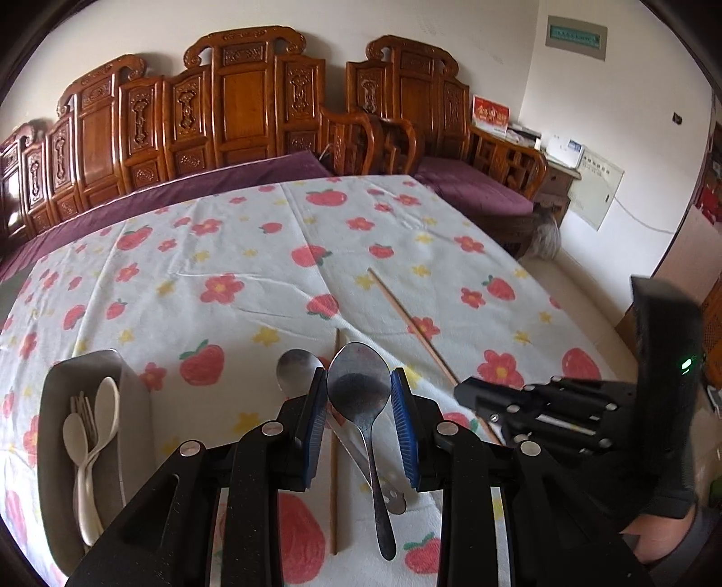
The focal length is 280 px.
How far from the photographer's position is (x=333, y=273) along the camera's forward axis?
34.3 centimetres

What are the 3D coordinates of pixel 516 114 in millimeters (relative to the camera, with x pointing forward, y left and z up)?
(1294, -1032, 1276)

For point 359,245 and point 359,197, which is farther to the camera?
point 359,197

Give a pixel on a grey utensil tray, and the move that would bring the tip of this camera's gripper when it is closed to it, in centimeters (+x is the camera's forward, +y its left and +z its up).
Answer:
(131, 407), offset (2.3, 18.2, -4.4)

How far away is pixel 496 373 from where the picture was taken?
261 millimetres

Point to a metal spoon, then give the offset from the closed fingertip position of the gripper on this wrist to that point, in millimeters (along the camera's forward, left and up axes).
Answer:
(361,389), offset (-6, -1, -3)

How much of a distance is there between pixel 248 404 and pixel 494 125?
176.8 centimetres

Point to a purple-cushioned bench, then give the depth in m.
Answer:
[479, 188], 0.899 m

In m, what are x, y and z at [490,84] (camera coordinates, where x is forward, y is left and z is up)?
(1.113, -0.772, 1.322)

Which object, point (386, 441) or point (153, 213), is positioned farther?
point (153, 213)

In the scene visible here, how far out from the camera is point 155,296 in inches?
11.15

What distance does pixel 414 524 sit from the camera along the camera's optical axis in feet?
0.515

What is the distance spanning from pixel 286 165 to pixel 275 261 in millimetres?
759

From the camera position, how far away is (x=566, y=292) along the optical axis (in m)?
1.258

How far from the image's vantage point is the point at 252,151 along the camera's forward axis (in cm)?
96.3

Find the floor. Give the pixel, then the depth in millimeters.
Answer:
[582, 288], 1305 millimeters

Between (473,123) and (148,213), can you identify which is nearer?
(148,213)

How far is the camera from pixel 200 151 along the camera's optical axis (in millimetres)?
867

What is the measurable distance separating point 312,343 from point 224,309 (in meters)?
0.112

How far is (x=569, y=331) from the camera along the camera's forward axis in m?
0.316

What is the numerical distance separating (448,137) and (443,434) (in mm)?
1534
